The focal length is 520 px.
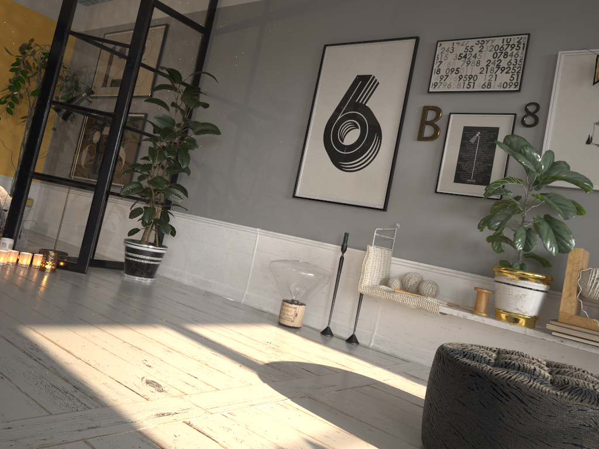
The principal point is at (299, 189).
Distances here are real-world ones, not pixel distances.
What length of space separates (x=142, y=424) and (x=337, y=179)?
2533mm

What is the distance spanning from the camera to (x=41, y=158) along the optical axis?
3.86 metres

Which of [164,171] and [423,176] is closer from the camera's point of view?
[423,176]

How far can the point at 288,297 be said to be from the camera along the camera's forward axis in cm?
342

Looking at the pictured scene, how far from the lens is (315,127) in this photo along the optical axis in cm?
399

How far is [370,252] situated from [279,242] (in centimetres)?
103

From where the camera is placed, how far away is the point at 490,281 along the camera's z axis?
9.78ft

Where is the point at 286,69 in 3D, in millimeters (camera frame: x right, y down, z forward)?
(-105, -1003, 4329)

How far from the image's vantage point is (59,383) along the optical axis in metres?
1.63

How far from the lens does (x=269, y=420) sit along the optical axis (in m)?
1.69

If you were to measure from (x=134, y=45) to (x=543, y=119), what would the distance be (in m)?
2.94

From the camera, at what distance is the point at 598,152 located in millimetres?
2766

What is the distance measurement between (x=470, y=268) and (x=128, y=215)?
2943mm

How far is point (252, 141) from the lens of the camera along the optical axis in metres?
4.41

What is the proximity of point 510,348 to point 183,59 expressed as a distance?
3665 mm

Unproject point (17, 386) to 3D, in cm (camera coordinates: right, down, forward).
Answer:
(-84, 59, 154)

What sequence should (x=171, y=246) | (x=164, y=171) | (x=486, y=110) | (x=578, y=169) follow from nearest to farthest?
(x=578, y=169) → (x=486, y=110) → (x=164, y=171) → (x=171, y=246)

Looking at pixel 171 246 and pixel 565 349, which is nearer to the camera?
pixel 565 349

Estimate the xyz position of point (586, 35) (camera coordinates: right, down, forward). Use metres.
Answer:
(1.63, -0.87, 2.94)

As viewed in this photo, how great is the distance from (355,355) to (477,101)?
5.68ft

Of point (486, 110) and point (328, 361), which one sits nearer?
point (328, 361)

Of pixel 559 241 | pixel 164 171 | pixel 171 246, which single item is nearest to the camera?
pixel 559 241

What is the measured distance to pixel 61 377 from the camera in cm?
168
